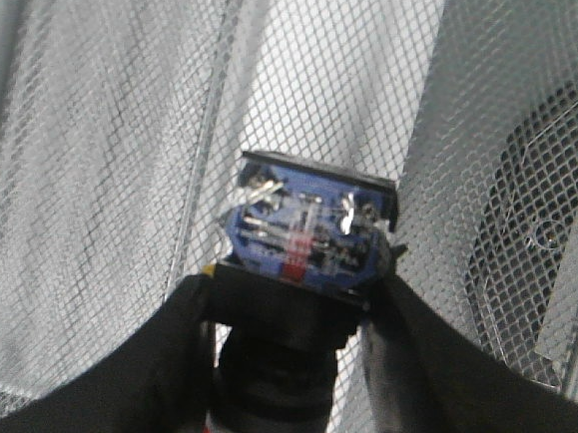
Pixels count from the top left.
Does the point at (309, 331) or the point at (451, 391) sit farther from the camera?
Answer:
the point at (309, 331)
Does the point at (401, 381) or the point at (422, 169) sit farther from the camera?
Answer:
the point at (422, 169)
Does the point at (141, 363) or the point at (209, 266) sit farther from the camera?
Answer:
the point at (209, 266)
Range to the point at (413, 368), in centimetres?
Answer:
about 8.1 centimetres
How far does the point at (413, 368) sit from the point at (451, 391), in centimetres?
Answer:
about 1.2 centimetres
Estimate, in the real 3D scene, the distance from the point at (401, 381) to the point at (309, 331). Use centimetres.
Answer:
about 2.4 centimetres
